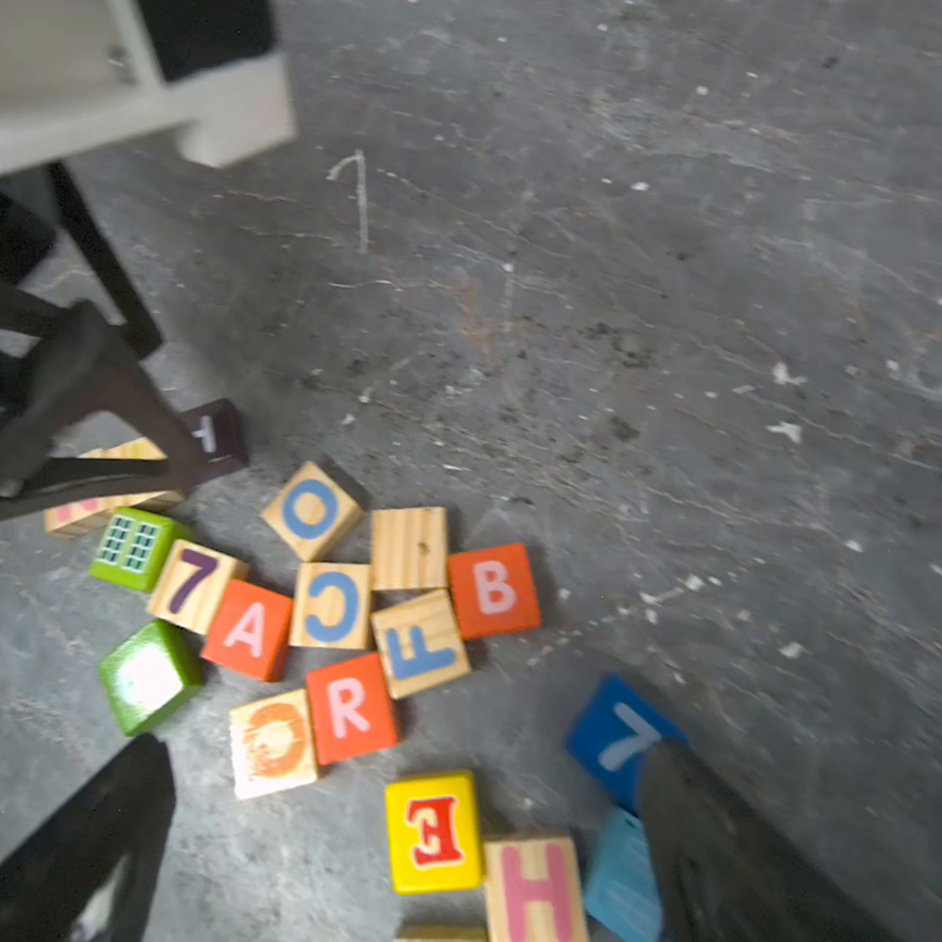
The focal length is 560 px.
the blue cube at x=620, y=726 lateral side: Right
the blue cube at x=620, y=726 observed depth: 188 millimetres
sideways move to the plain wooden block at x=407, y=530: Left by 5 millimetres
